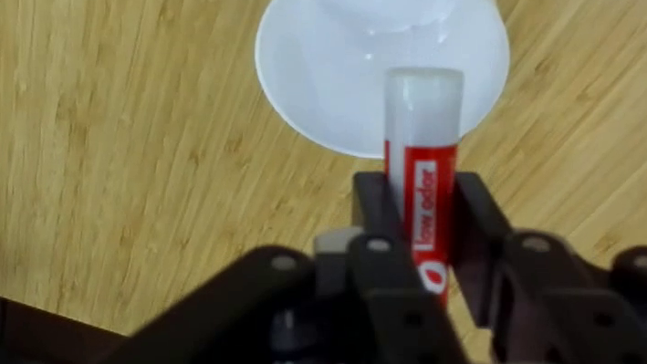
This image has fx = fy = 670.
Depth of the point at x=505, y=327 from the viewer?
a: 13.5 cm b: 7.0 cm c: 3.6 cm d: 1.8 cm
Answer:
a
How far off is the point at x=344, y=253 from whoever took this picture?
a: 13.0 cm b: 6.5 cm c: 3.3 cm d: 26.0 cm
Answer:
a
Check whether the distance from the camera to the point at x=57, y=167 exceeds 70 cm.
a: No b: Yes
Answer:
a
What's the camera's distance to the point at x=177, y=59?
a: 30.9 cm b: 21.4 cm
Answer:
a
Q: distance between the point at x=125, y=36 and the point at x=60, y=150?
a: 9.2 cm b: 13.8 cm c: 20.8 cm
Answer:
a
Which of the point at x=310, y=337 and the point at x=60, y=150 is at the front, depth-wise?
a: the point at x=310, y=337 b: the point at x=60, y=150
Answer:
a
How far is the point at x=125, y=36 from me, looking through this camera?
a: 30.3 cm b: 16.5 cm
Answer:
a
What is the Euclidean distance between the point at x=505, y=327 and the point at x=57, y=167?
a: 63.1 cm b: 30.1 cm
Answer:
b
